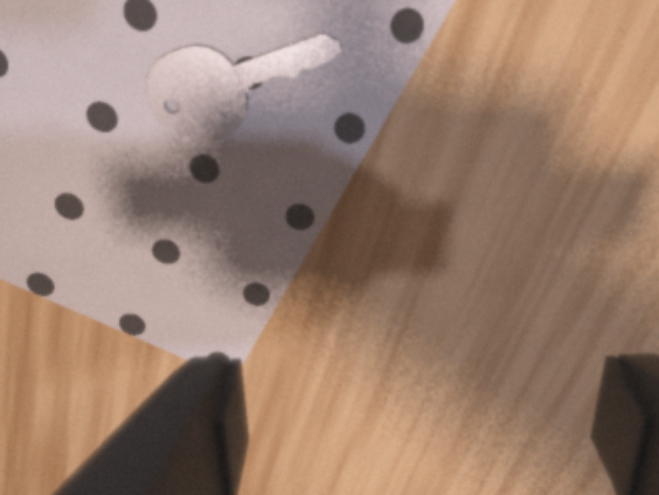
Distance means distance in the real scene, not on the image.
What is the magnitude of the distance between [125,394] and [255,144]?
100 mm

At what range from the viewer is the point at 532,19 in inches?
6.62

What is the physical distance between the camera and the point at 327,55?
0.172 meters

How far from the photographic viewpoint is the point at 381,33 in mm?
171

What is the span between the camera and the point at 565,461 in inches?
9.12

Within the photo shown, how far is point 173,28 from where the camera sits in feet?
0.569

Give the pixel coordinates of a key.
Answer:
[222, 85]

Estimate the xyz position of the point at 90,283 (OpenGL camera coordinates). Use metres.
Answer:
(-0.072, -0.011, -0.208)

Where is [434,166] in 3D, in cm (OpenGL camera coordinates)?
(2.9, 2.2, -18.6)

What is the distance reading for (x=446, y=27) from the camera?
170mm

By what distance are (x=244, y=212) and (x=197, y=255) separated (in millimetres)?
20

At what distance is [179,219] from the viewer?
0.645 ft

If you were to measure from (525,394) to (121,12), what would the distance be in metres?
0.164

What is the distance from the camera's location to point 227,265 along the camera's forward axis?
20.3cm
